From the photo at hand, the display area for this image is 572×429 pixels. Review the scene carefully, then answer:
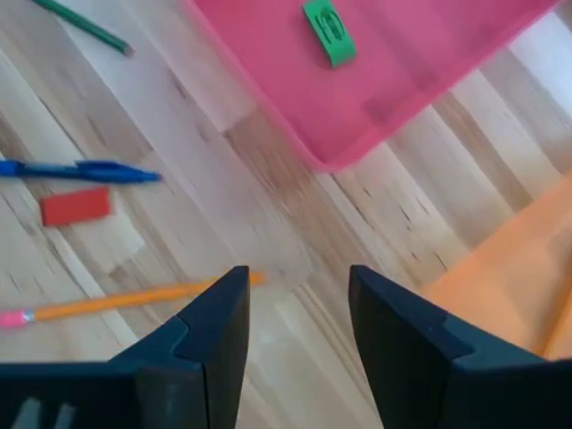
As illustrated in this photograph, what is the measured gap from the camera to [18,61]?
0.875 feet

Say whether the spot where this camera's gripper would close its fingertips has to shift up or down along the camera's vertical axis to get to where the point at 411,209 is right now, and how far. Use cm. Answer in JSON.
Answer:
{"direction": "up", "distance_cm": 2.3}

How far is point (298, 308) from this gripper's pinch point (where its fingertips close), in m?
0.168

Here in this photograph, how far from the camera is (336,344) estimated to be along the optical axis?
0.889 ft

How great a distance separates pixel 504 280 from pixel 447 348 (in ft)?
0.836

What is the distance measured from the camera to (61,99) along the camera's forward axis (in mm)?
267

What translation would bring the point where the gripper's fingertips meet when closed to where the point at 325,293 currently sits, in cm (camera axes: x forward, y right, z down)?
(16.3, 2.2, 3.7)

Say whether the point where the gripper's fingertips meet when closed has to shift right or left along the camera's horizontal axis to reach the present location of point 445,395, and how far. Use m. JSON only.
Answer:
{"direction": "right", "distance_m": 0.020}

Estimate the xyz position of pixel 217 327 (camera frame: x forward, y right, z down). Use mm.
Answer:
(69, -12, 20)

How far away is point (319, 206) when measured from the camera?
27.6 centimetres

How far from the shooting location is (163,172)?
27.0cm

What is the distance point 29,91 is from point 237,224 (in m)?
0.178

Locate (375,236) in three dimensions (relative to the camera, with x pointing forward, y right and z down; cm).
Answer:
(27.7, 6.3, 1.6)

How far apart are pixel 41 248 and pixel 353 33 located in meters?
0.270

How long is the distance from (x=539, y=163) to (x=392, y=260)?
129mm

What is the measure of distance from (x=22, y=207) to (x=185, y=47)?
16.3 cm

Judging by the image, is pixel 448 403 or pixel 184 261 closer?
pixel 448 403

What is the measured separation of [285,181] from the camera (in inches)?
10.83

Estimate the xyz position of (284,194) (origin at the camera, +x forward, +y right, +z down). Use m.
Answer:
(0.275, -0.002, -0.014)

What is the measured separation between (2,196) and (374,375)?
11.17 inches

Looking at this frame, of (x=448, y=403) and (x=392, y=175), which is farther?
(x=392, y=175)

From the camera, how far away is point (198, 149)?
272mm

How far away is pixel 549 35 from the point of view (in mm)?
292

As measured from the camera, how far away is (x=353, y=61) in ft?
0.926

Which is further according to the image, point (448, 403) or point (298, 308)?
point (298, 308)
